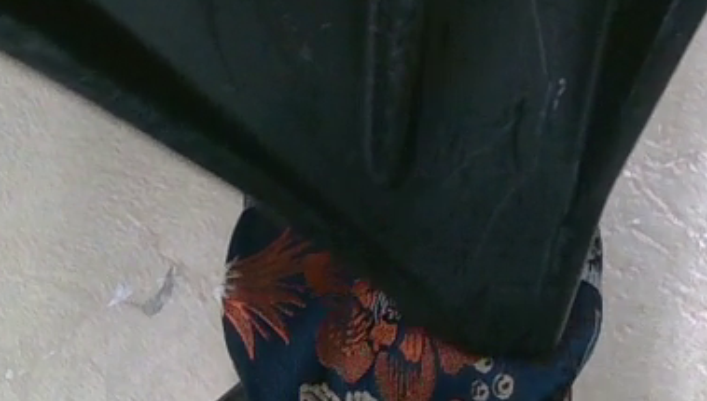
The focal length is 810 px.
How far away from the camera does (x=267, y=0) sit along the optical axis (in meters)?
0.072

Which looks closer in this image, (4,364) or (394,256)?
(394,256)

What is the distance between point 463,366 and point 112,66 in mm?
59

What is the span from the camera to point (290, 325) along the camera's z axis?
11.4cm

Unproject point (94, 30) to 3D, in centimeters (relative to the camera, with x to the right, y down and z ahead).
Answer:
(-2.1, -1.4, 6.9)

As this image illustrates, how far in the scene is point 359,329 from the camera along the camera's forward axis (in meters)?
0.110

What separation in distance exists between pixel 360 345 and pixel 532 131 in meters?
0.043

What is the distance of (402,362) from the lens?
0.108 m

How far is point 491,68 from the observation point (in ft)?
0.256

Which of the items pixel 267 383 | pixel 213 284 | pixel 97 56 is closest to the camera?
pixel 97 56

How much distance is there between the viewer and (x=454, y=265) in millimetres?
91

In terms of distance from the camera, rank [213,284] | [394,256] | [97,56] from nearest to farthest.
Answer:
[97,56] < [394,256] < [213,284]

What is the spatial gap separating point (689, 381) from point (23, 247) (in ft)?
0.466

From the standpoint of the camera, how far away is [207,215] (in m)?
0.173

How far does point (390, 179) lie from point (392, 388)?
3.6cm

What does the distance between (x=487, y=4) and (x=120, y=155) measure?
4.68 inches

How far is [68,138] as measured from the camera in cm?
17.8

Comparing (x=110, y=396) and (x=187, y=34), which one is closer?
(x=187, y=34)

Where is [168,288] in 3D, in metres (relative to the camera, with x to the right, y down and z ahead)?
(-0.038, 0.019, 0.173)

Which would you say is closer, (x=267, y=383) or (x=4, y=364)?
(x=267, y=383)

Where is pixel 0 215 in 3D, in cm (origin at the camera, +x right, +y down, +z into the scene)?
(-7.3, 0.3, 17.8)

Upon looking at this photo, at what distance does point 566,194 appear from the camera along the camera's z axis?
86 mm
